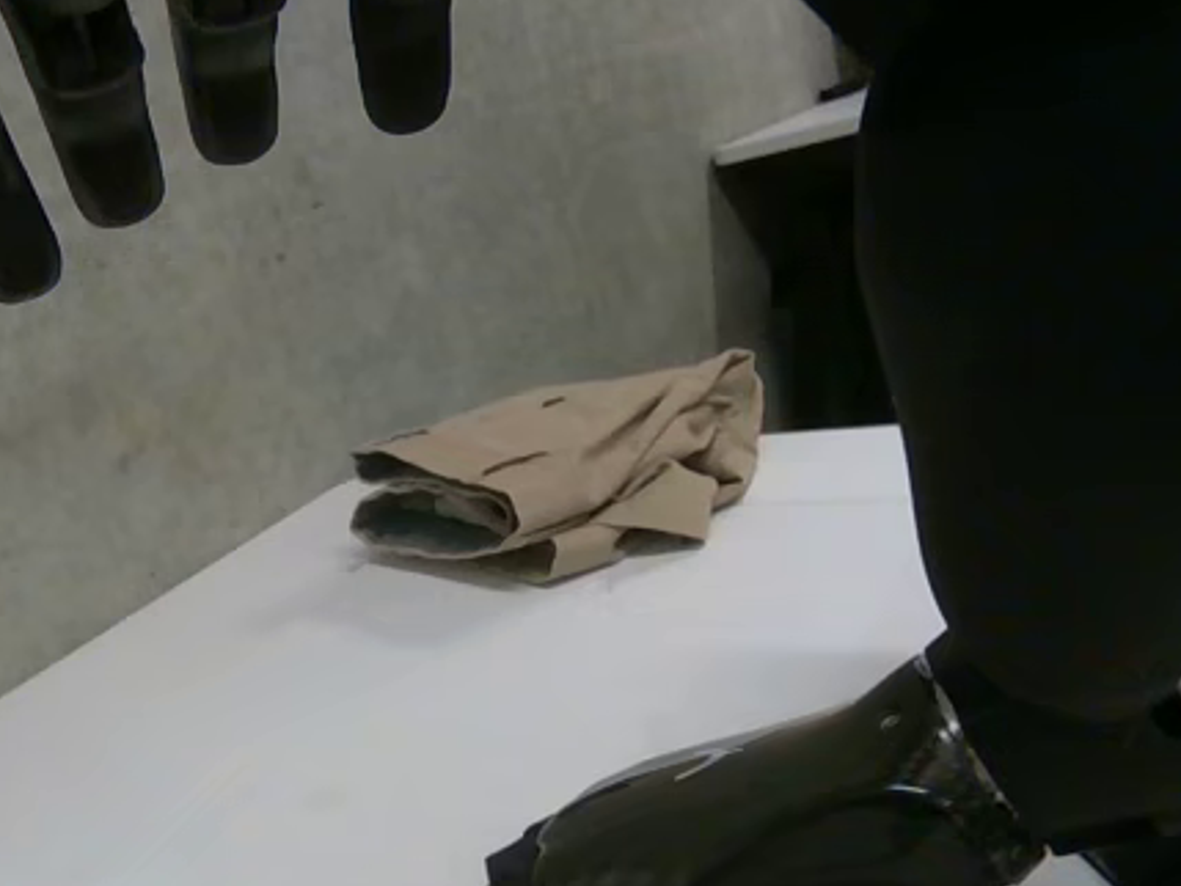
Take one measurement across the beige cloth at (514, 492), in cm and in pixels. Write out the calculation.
Actual span ≈ 27.5 cm
Opposite edges: (357, 532), (757, 432)
Span in pixels = √((757 - 357)² + (532 - 432)²) = 412 px
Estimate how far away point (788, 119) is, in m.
1.929
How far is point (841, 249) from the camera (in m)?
1.788
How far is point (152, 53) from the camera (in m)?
0.837
